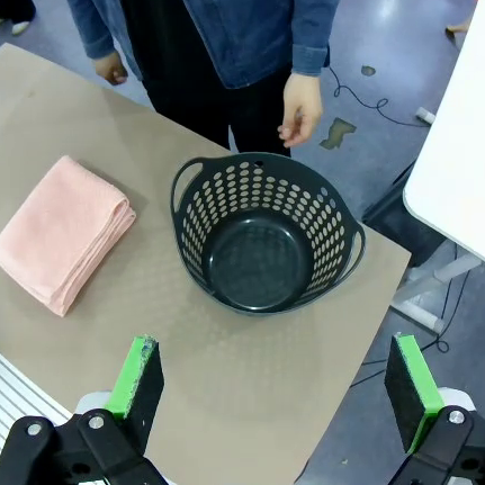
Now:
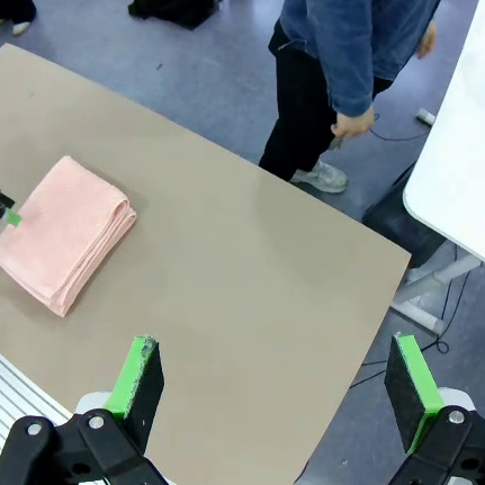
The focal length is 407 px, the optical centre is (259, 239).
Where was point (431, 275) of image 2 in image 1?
[431, 274]
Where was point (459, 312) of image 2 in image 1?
[459, 311]
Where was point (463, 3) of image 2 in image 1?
[463, 2]
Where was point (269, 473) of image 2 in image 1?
[269, 473]
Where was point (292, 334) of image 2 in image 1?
[291, 334]
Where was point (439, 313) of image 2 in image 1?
[439, 312]
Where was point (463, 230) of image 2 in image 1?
[462, 230]
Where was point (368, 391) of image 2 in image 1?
[368, 390]
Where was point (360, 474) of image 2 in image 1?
[360, 473]
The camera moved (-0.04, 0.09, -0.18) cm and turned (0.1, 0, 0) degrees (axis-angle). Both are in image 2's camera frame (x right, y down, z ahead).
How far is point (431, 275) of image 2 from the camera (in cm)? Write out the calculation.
Match in image 1: (431, 274)
Lens distortion: too large to triangulate
Estimated depth ≈ 119.3 cm
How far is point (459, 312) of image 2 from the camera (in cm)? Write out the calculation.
Match in image 1: (459, 311)
Lens distortion: too large to triangulate
Estimated depth ≈ 163.7 cm
